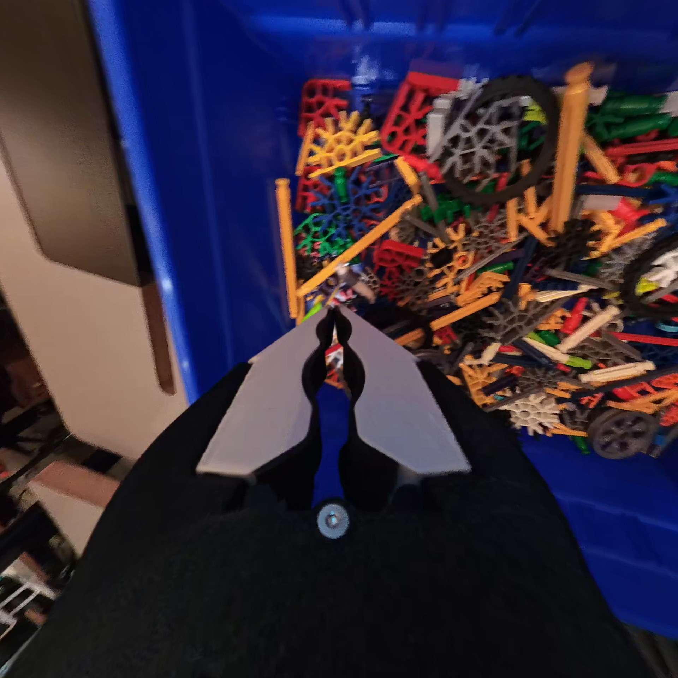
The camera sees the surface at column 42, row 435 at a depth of 206.0cm.
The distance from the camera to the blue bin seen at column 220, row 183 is 10.9cm.
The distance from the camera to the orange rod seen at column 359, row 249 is 15.9cm.
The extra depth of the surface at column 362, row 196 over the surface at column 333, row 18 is 5.7cm.
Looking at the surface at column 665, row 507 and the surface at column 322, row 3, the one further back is the surface at column 665, row 507.
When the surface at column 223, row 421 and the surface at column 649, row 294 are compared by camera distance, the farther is the surface at column 649, row 294.
